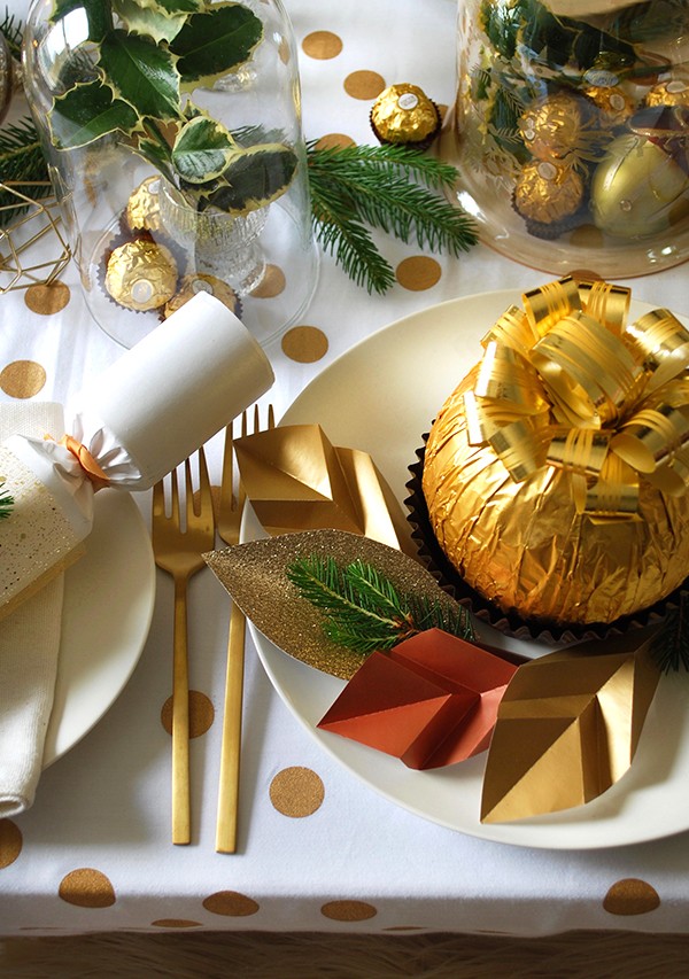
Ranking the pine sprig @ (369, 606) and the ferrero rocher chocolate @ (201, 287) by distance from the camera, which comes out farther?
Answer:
The ferrero rocher chocolate
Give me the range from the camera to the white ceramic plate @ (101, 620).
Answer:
Approx. 62.0 cm
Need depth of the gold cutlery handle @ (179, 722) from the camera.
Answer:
Approx. 61.2 cm
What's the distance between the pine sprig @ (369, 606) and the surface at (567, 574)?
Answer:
Approx. 8.1 cm
